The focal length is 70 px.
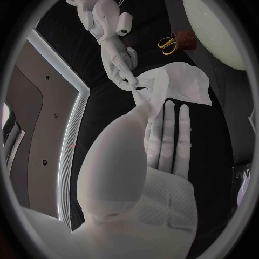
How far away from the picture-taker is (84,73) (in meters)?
1.071

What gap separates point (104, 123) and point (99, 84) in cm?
80.5

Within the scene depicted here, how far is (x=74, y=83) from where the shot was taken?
41.45 inches

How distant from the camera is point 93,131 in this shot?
0.918 meters

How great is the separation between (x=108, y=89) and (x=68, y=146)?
102.4cm

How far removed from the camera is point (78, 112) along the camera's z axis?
3.883 ft

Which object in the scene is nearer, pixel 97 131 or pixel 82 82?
pixel 97 131

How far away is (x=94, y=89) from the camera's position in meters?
1.329

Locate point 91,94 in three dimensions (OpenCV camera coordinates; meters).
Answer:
(-0.821, -0.594, 1.337)

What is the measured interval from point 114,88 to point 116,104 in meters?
0.274

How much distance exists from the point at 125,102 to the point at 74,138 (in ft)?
3.482

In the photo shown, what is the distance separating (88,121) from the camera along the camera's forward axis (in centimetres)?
105.8

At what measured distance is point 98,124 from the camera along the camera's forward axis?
2.942 ft

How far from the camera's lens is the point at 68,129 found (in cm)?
101.2

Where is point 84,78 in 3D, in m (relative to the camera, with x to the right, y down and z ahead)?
(-0.922, -0.843, 1.189)

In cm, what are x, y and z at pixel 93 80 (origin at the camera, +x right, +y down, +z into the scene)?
(-71.3, -78.0, 120.0)

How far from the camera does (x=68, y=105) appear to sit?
1.009 metres

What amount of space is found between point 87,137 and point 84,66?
982mm

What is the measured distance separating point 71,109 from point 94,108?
0.481 meters
